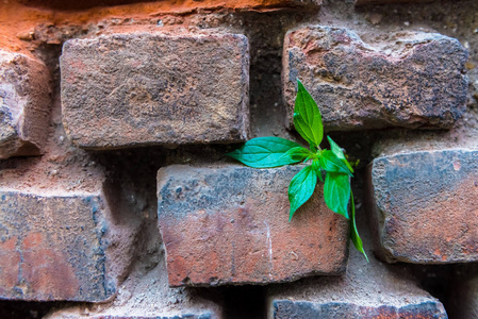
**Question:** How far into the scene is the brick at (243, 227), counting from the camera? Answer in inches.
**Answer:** 11.5 in

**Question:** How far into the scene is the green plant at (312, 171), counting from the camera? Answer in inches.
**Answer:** 11.4 in

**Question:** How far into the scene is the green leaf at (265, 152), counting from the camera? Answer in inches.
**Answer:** 11.8 in

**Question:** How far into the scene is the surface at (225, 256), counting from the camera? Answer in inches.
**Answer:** 11.5 in

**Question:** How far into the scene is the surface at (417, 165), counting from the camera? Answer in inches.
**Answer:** 11.5 in

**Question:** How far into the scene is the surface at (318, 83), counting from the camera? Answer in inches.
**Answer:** 11.6 in

